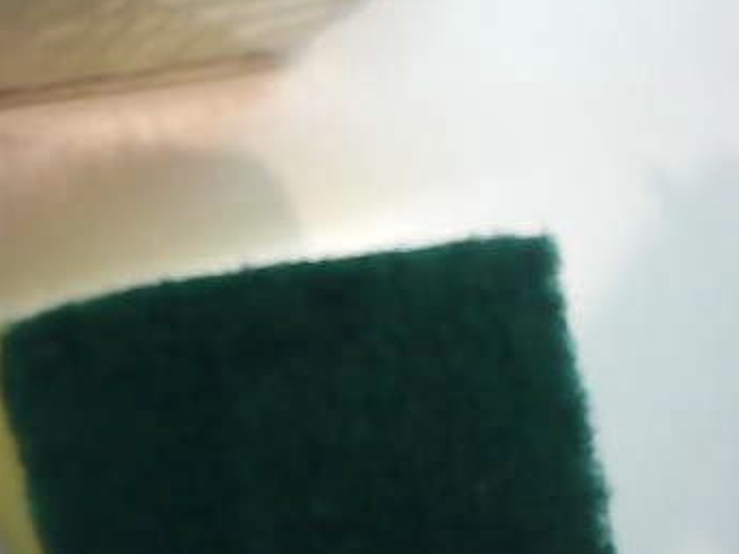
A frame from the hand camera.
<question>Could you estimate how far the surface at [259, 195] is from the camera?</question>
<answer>Approximately 5.2 inches.</answer>
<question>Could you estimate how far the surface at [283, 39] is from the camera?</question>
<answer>Approximately 5.2 inches.</answer>
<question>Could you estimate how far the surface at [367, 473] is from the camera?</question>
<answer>Approximately 3.7 inches.</answer>
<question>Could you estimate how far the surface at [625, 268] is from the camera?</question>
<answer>Approximately 6.7 inches.</answer>
